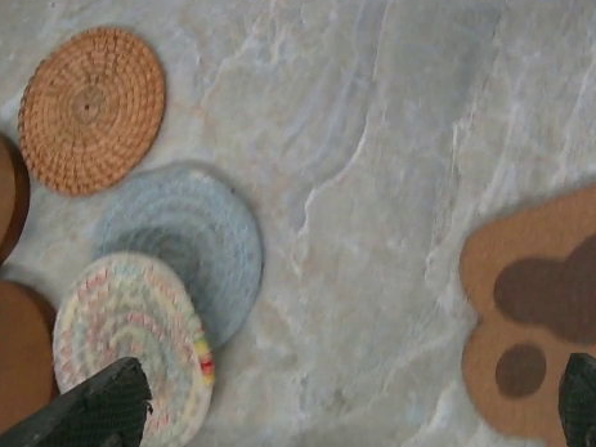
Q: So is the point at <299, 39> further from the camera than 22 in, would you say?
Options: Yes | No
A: No
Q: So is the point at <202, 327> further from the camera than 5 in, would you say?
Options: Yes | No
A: Yes
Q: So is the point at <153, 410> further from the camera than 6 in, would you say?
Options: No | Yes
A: Yes
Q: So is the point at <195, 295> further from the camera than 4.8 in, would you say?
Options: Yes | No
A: Yes
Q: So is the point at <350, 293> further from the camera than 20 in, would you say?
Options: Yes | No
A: No
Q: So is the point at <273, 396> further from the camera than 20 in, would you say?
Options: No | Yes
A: No
